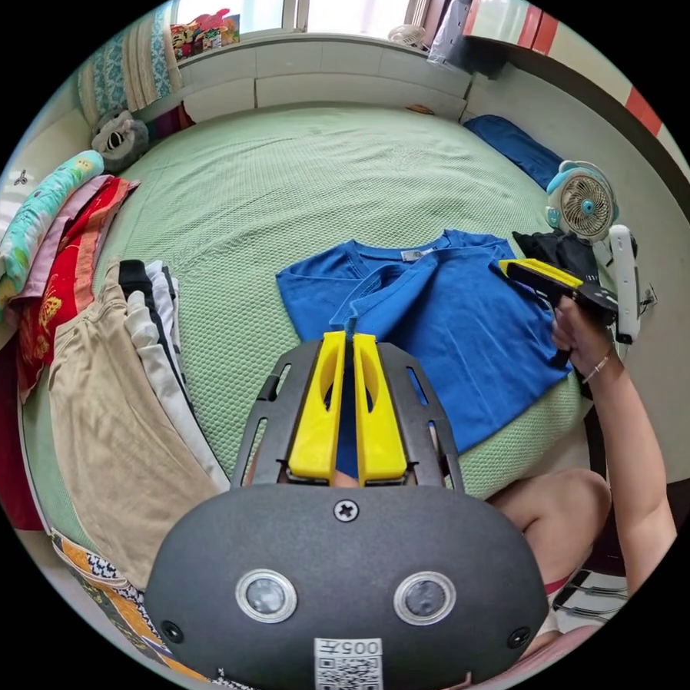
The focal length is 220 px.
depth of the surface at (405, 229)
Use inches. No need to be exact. 14 in
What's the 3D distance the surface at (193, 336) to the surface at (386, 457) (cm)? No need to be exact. 30 cm
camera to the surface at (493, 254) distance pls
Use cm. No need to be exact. 35 cm
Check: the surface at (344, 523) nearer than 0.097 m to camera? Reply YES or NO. YES
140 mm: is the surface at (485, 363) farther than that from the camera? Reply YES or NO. YES
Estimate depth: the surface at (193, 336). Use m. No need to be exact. 0.26 m
